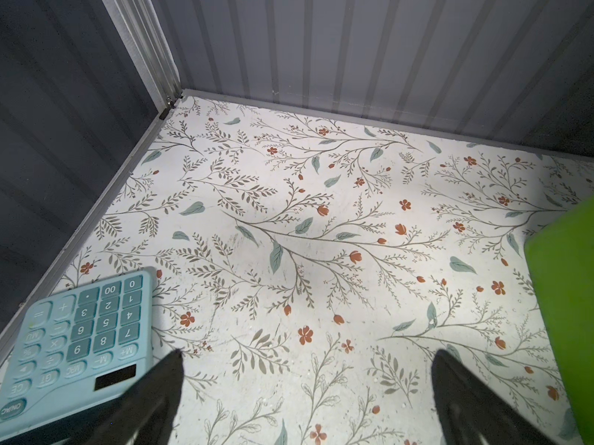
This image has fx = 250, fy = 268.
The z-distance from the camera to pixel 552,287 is 26.6 cm.
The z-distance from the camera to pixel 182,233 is 32.3 cm.
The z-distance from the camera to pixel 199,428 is 22.9 cm.
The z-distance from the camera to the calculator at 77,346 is 24.1 cm.
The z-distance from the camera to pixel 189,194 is 35.2 cm.
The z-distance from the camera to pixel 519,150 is 40.0 cm.
